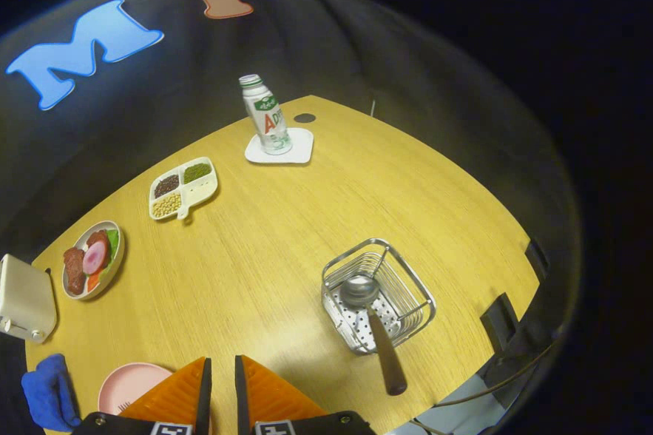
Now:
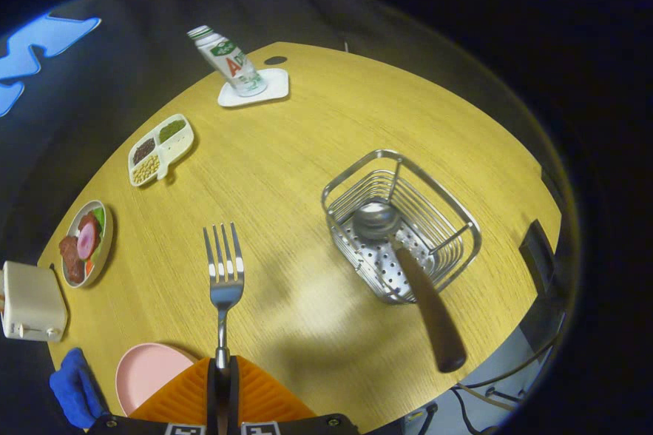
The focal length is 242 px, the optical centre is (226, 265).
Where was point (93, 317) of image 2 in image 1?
[85, 330]
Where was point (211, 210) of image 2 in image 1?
[222, 259]
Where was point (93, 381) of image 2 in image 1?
[70, 388]
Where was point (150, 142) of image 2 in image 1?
[174, 179]
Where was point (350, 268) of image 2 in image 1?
[332, 325]
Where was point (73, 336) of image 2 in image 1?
[57, 343]
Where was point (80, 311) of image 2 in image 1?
[71, 320]
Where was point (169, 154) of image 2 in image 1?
[191, 196]
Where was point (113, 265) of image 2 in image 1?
[117, 286]
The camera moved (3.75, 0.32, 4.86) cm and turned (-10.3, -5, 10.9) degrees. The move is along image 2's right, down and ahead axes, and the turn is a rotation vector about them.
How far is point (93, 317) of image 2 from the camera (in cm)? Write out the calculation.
Same point in image 1: (85, 330)
Lens distortion: too large to triangulate
Depth by eye ≈ 41.5 cm
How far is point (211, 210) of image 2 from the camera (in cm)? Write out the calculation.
Same point in image 1: (222, 259)
Lens distortion: too large to triangulate
Depth by eye ≈ 32.2 cm
